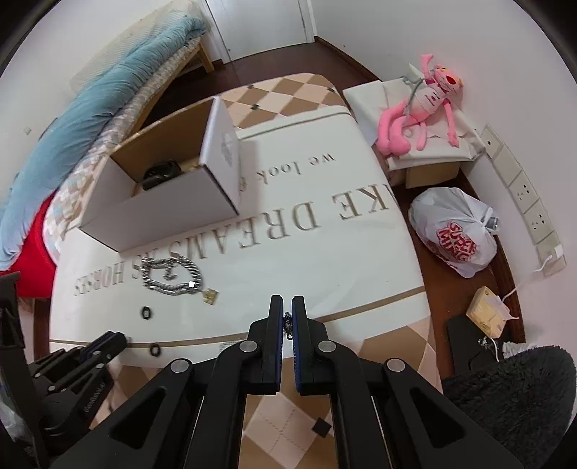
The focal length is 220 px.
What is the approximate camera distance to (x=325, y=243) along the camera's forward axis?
179mm

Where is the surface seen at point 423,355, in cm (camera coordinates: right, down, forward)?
(10.1, 8.1, 12.7)

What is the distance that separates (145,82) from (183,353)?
1061mm

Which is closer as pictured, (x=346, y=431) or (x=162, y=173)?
(x=346, y=431)

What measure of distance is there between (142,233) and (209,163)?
4.72 inches

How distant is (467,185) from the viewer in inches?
21.92

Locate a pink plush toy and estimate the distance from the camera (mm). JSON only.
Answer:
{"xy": [426, 108], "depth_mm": 496}

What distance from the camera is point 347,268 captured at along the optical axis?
0.549 ft

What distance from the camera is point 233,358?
6.5 cm

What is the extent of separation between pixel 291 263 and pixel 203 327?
9.2cm

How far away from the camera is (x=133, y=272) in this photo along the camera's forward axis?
0.684ft

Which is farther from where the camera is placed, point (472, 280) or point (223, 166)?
point (472, 280)

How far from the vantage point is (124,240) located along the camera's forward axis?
0.672 ft

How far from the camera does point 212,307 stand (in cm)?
17.5

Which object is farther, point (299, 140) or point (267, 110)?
point (267, 110)

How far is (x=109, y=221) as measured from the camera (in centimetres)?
16.8

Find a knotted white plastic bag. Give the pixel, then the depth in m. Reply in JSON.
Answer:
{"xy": [456, 231], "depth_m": 0.419}

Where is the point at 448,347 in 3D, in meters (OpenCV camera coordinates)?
(0.457, 0.290, 0.457)

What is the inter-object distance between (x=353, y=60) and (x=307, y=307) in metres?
1.636
